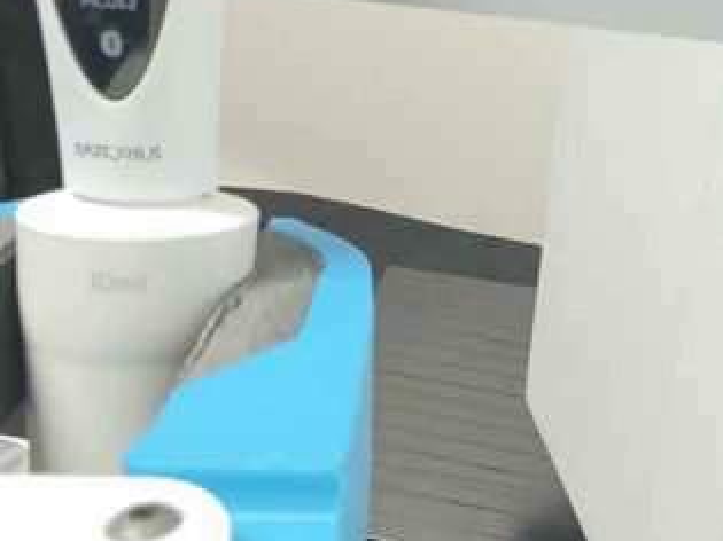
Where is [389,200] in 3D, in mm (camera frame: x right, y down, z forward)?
(31, -78, 1122)

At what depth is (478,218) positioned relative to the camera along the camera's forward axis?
42.24 inches

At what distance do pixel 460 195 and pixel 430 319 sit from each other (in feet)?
1.339

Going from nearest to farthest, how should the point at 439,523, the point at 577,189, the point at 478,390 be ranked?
1. the point at 577,189
2. the point at 439,523
3. the point at 478,390

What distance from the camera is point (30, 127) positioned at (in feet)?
4.036

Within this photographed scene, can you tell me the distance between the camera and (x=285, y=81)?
3.653 ft

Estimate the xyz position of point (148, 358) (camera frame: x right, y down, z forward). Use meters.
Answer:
(-0.023, 0.010, 0.117)

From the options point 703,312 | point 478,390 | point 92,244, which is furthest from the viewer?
point 478,390

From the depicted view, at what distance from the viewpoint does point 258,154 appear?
3.866ft

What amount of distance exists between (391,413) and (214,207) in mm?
492

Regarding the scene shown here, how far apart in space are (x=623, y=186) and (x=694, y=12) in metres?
0.229

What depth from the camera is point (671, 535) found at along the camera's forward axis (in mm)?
358

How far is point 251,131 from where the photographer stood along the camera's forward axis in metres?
1.169

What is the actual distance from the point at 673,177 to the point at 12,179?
105.1cm

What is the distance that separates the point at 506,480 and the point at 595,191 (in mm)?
195

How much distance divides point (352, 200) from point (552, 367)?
0.668 metres

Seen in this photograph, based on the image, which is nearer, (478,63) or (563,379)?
(563,379)

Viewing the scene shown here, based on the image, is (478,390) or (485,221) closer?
(478,390)

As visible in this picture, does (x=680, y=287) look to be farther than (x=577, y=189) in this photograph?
No

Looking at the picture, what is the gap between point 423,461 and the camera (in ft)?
1.846

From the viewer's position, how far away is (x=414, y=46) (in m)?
1.022

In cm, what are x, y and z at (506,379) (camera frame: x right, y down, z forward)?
(9.0, 6.7, 62.3)

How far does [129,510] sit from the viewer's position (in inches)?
2.89
